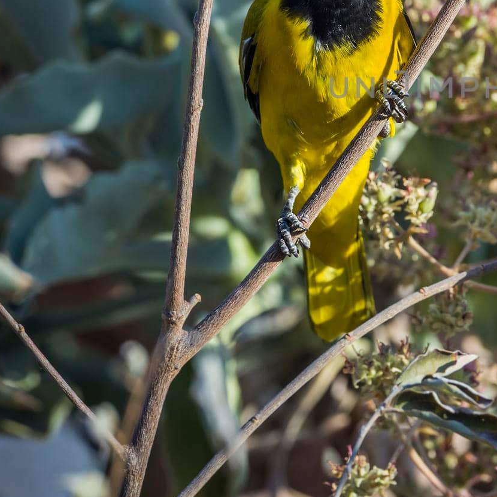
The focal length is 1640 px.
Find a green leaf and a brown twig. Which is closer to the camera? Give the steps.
Green leaf: at (96, 224), depth ≈ 83.1 cm
Brown twig: at (312, 374), depth ≈ 59.8 cm
Comparison: 59.8 < 83.1
Closer: brown twig
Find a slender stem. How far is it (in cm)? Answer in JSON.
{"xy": [190, 142], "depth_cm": 59.7}
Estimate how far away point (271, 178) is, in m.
0.906
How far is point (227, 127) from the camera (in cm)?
87.3
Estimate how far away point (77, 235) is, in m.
0.828
